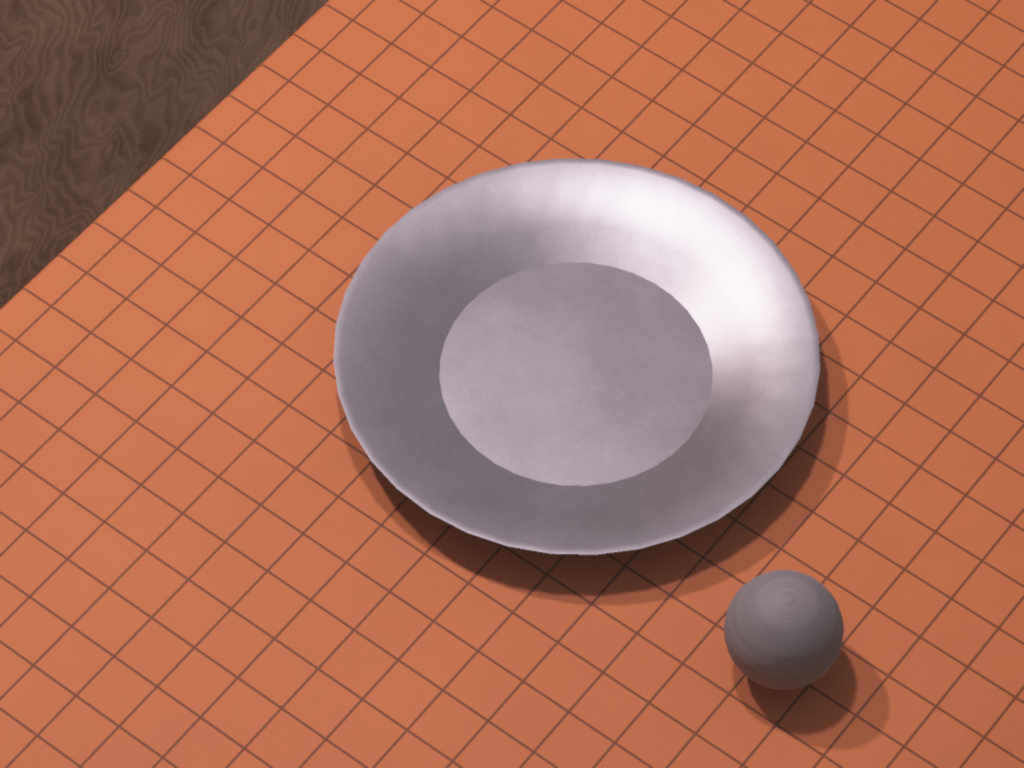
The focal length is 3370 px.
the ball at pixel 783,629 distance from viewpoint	1.2 m.
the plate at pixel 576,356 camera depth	1.3 m.
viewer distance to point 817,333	1.3 m.
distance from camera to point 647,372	1.3 m.
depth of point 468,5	1.4 m.
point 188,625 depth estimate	1.2 m.
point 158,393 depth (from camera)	1.3 m.
